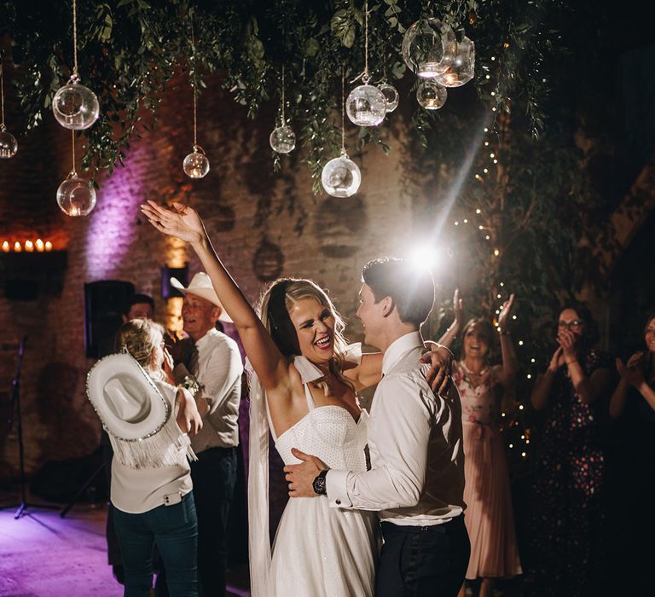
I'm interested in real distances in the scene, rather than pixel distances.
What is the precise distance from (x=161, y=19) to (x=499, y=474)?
306 cm

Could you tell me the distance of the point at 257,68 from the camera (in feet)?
11.8

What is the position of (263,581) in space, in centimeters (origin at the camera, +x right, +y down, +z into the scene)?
(-21, 94, 246)

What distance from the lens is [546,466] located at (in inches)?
169

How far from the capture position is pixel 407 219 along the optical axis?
4.89 metres

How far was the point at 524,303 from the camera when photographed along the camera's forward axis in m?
4.84

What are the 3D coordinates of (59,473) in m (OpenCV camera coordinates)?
(-2.75, 1.80, 7.61)

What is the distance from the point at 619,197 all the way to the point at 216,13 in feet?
10.9

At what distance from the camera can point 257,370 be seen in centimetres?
237

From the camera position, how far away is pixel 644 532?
4.22 meters

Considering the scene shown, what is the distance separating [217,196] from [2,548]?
3258 millimetres

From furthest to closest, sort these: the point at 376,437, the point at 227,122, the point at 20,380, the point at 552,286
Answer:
1. the point at 20,380
2. the point at 227,122
3. the point at 552,286
4. the point at 376,437

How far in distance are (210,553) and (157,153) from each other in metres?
4.28

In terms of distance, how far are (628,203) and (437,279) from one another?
1.32 metres

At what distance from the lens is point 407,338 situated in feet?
7.66

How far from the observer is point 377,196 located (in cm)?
506

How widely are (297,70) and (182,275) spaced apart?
3213mm

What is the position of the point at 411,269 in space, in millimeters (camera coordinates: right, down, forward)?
(269, -91, 2375)

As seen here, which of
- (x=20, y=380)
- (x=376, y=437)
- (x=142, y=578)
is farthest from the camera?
(x=20, y=380)

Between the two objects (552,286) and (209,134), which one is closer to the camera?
(552,286)

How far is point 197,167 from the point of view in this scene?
367 cm

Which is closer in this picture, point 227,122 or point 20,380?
point 227,122
